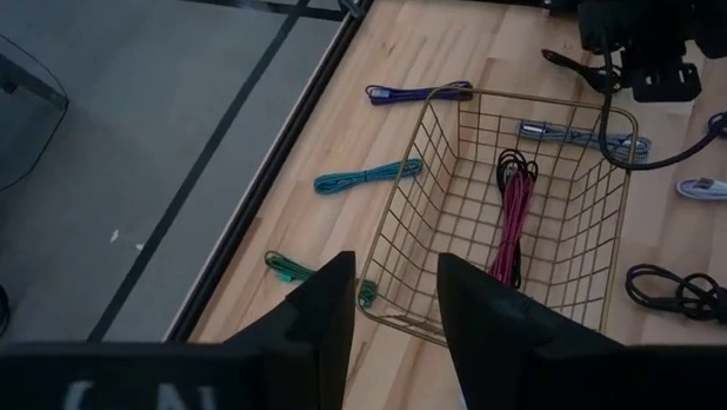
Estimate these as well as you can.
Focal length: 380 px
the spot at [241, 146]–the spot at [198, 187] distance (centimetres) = 28
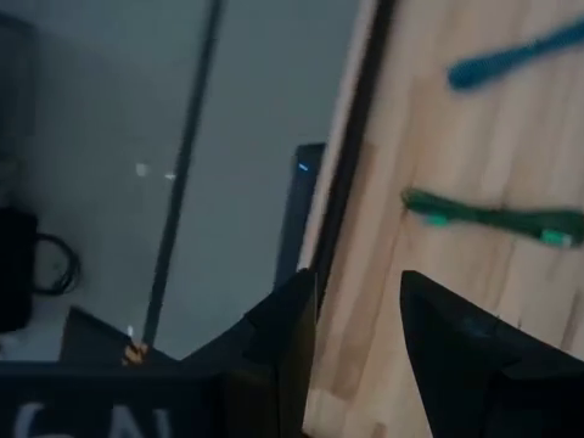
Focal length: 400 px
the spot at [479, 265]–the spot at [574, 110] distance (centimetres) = 17
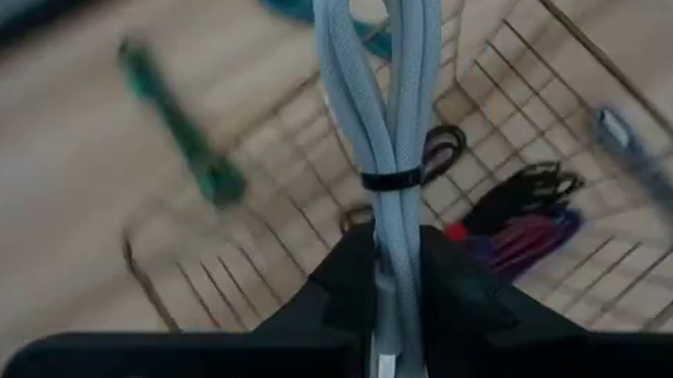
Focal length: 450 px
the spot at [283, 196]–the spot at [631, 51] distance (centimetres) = 32
